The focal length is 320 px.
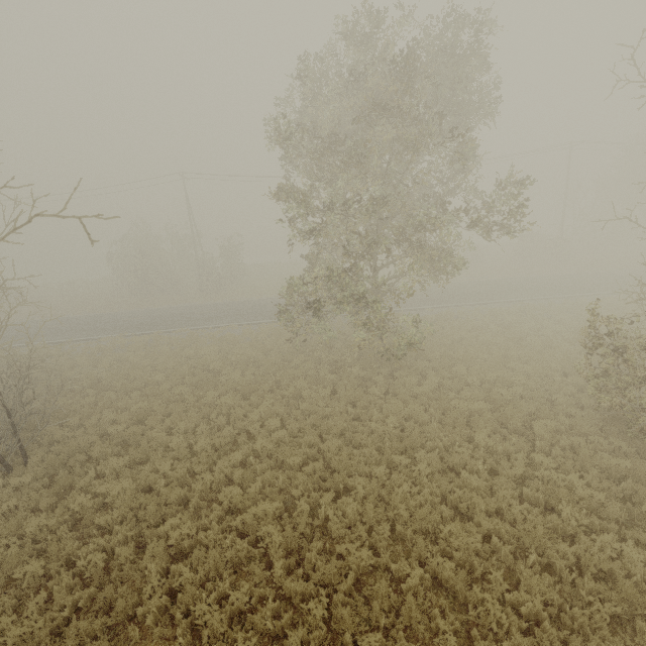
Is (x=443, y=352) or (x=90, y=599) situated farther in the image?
(x=443, y=352)

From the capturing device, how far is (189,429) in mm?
11625

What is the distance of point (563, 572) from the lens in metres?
6.45

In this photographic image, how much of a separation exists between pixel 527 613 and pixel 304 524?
14.6 ft

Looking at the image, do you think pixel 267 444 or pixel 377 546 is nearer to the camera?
pixel 377 546

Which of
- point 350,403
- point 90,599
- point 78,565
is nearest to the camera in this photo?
point 90,599

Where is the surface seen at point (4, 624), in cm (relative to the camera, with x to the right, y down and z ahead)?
(-585, 553, 593)

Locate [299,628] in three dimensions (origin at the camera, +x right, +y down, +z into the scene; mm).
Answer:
(-414, 5325, 5633)

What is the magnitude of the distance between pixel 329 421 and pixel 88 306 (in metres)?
30.3

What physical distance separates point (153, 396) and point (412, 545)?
11.9 metres

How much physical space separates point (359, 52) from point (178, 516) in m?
17.4

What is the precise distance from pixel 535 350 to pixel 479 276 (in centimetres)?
1923

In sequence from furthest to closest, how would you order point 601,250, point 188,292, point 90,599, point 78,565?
point 601,250
point 188,292
point 78,565
point 90,599

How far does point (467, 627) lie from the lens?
230 inches

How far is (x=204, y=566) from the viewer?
22.2 feet

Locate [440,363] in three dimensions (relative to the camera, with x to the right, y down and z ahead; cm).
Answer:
(536, 186, 1472)

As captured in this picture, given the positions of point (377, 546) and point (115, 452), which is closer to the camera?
point (377, 546)

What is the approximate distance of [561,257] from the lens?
33938 millimetres

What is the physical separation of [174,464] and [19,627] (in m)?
4.52

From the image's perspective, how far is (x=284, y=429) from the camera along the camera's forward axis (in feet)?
36.9

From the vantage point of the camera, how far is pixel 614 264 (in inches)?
1286

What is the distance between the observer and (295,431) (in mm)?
11047
